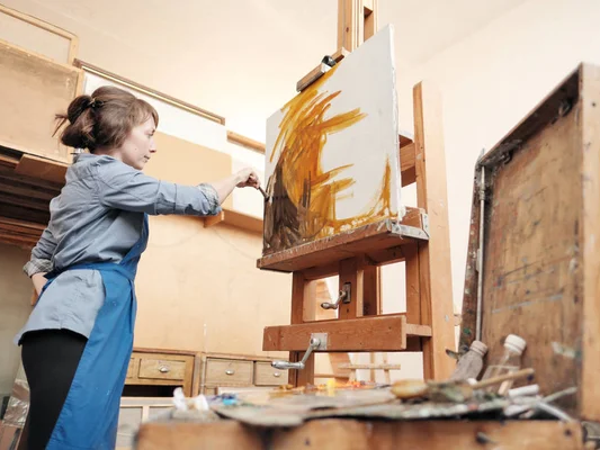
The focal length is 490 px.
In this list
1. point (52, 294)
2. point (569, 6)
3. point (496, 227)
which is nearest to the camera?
point (496, 227)

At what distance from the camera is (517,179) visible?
961mm

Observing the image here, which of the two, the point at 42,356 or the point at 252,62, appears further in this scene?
the point at 252,62

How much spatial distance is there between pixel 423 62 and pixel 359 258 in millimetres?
3953

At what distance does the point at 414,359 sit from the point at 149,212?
3.45 m

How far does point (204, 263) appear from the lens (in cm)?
340

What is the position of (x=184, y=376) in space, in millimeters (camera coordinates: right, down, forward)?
(-695, 908, 2941)

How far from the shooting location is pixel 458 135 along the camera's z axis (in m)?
4.30

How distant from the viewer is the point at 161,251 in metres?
3.22

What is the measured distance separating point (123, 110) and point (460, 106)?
3.60 m

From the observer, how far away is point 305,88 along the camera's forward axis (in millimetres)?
1908

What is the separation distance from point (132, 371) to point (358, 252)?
1788mm

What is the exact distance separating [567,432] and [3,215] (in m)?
3.92

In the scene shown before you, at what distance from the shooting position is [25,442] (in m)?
1.17

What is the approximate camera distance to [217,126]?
3520mm

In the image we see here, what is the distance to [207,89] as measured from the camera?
529 cm

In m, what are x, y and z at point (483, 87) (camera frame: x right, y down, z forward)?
(1.59, -1.19, 4.21)

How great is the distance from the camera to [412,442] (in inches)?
24.0

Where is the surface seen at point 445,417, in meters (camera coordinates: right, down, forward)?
(0.18, 0.23, 0.59)

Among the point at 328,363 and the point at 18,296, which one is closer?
the point at 328,363

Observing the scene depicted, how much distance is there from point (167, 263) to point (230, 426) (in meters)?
2.76

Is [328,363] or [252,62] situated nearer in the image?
[328,363]

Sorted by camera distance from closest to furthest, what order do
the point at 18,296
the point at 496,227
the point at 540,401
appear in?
the point at 540,401, the point at 496,227, the point at 18,296
